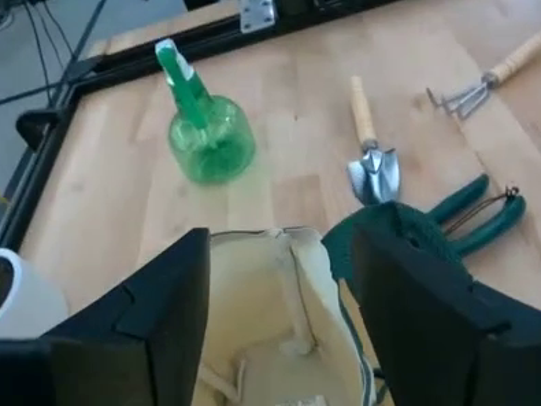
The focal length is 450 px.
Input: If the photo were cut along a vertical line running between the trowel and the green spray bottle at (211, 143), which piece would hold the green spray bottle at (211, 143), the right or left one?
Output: left
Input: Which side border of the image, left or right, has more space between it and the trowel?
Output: left
